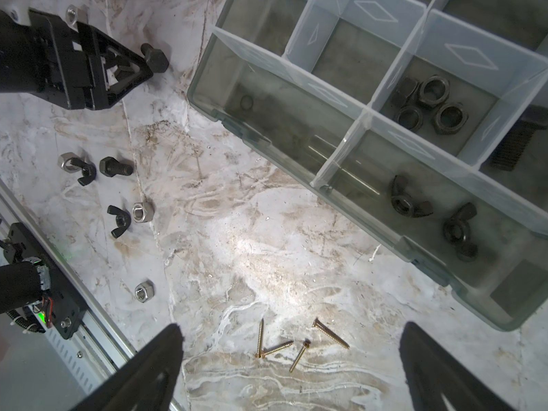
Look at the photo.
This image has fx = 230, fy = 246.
A stop to keep the black screw seen at (110, 167) from being dragged toward the gripper should go on which side of the black screw seen at (110, 167), right or left, in the camera's view? -> Right.
If the robot visits the tiny brass wood screw seen at (318, 324) first and then the black nut seen at (451, 116), which way does it travel between them, right or left? -> Right.
Suppose I rotate this shot 90° clockwise to make it portrait. Will the black screw seen at (110, 167) sit lower or higher in the frame than the tiny brass wood screw seen at (318, 324)? -> Higher.
Would it be accurate to say the black nut seen at (451, 116) is farther from the camera than the black screw seen at (110, 167)? -> No.
Which has less clearance from the photo's top edge, the black nut seen at (451, 116) or the tiny brass wood screw seen at (318, 324)? -> The black nut.
